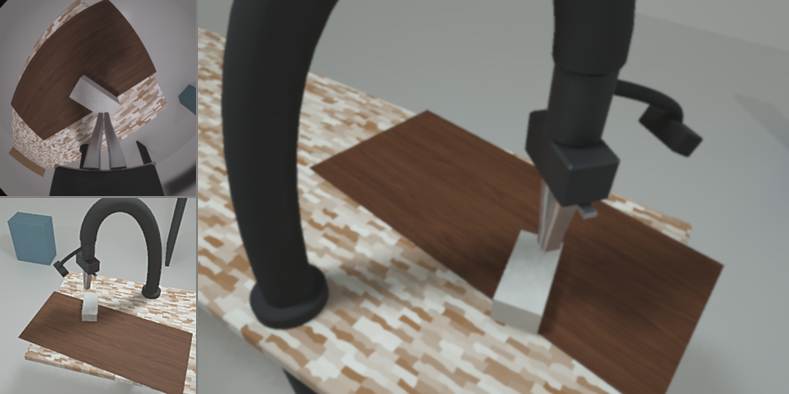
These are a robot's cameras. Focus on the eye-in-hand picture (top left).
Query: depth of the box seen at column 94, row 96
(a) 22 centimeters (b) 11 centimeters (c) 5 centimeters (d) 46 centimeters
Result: a
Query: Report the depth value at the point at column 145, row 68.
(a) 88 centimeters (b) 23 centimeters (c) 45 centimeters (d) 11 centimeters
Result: b
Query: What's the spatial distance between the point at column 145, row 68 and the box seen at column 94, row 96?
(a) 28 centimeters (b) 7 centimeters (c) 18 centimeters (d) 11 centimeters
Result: c
